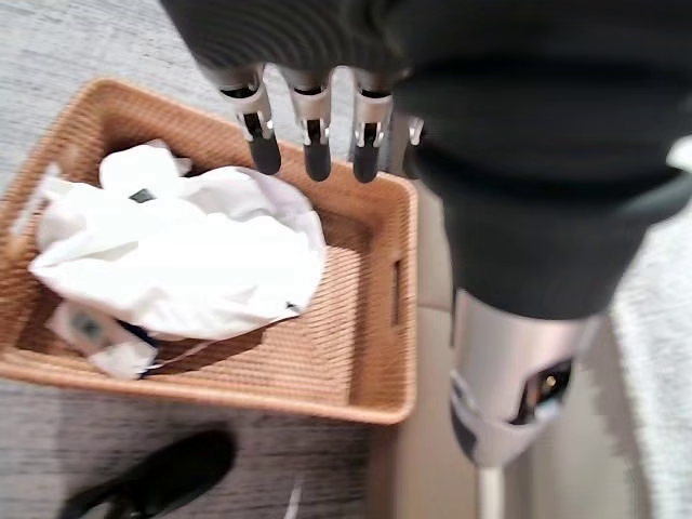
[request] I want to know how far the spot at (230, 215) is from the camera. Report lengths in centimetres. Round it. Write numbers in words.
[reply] Forty-one centimetres.
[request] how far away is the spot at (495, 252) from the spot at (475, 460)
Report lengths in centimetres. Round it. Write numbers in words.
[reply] Seven centimetres.
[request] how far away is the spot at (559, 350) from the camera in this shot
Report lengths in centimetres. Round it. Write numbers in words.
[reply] Eight centimetres.
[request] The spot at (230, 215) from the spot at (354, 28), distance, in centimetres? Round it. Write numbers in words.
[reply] Thirty-eight centimetres.
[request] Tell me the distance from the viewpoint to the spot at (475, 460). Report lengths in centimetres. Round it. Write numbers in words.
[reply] Eleven centimetres.
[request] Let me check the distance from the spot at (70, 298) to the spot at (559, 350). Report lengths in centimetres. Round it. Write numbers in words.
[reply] Thirty-eight centimetres.
